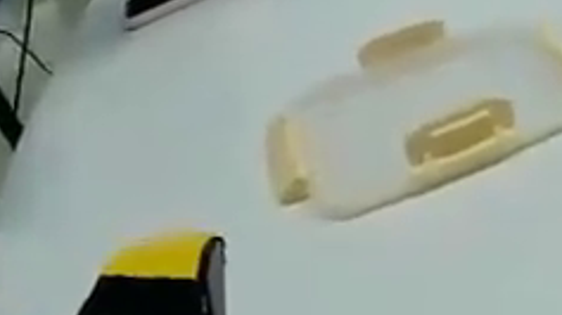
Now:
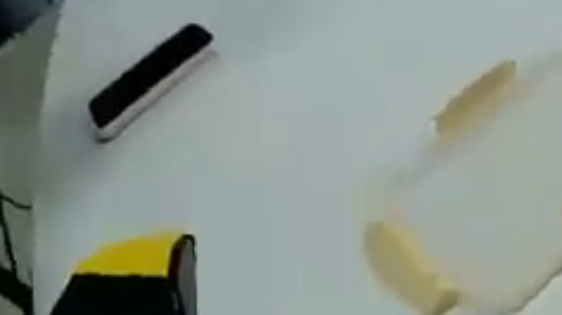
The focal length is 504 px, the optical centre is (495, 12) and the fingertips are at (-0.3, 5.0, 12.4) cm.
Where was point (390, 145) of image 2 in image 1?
[328, 69]
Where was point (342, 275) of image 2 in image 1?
[241, 154]
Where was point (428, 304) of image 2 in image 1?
[281, 188]
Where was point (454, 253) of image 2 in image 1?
[325, 160]
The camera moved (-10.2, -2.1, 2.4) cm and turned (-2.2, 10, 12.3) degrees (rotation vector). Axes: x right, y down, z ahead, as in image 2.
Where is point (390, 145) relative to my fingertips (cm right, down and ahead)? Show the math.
Same point in image 1: (328, 69)
Lens distortion: small
With the camera's turn undone = (328, 69) rotated by (2.2, -10, -12.3) degrees = (241, 100)
Parallax in x = 241 − 390 = -149 px
Pixels from centre = 241 − 495 = -254 px
Depth = (focal length × move right − pixels from centre × move ahead) / parallax = (504 × (-10.2) − (-254) × 2.4) / (-149) = (-5140.8 − (-609.6)) / (-149) = -4531.2 / (-149) = 30.4 cm
Right of the camera ≈ -6.6 cm
Down from the camera ≈ 8.4 cm
From the fingertips = (right, down, depth) − fingertips = (-6.6, 8.4, 30.4) − (-0.3, 5.0, 12.4) = (-6.3, 3.4, 18.0) cm
Between the fingers? no
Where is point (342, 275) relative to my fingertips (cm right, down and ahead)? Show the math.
Same point in image 1: (241, 154)
Lens distortion: too large to triangulate
Depth ≈ 22.8 cm
Right of the camera ≈ -7.9 cm
Down from the camera ≈ 13.8 cm
From the fingertips = (right, down, depth) − fingertips = (-7.9, 13.8, 22.8) − (-0.3, 5.0, 12.4) = (-7.6, 8.8, 10.4) cm
Between the fingers? no
